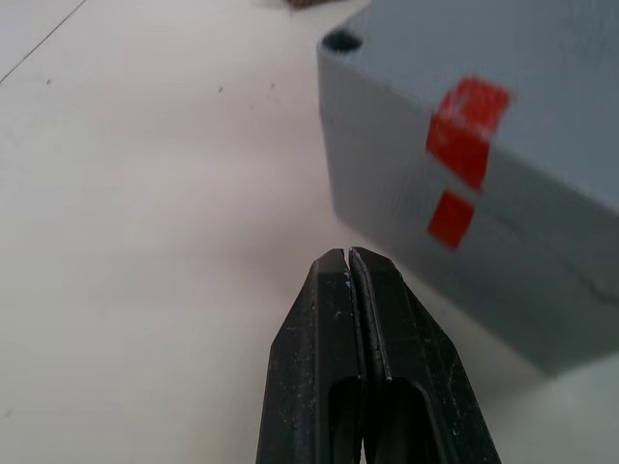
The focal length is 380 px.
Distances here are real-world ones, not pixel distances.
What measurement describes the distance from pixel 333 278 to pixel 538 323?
42 millimetres

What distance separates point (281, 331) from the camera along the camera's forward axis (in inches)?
2.68

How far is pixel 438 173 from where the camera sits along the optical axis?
6.6cm

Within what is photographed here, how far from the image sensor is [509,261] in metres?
0.07

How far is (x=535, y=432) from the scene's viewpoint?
3.02 inches

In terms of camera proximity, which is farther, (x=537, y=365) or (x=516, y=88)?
(x=537, y=365)

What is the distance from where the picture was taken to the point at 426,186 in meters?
0.07

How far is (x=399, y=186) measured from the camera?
0.245 ft

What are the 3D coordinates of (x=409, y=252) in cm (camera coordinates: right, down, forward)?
(2.4, 0.5, 9.3)

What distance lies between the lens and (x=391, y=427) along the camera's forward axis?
6.1 centimetres

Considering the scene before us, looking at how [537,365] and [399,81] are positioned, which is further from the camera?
[537,365]

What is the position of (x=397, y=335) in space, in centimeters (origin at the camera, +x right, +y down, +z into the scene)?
(1.5, 1.8, 6.3)

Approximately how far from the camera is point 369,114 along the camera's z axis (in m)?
0.07

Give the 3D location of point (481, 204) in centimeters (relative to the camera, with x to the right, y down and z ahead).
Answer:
(2.9, -0.4, 6.4)

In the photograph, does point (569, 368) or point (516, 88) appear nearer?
point (516, 88)

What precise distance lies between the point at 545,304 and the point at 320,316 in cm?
4.1

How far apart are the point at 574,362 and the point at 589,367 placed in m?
0.01

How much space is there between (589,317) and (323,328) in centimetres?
4.6

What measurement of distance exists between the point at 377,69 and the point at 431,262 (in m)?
0.04

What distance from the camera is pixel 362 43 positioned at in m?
0.07

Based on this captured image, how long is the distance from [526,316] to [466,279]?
0.044 ft
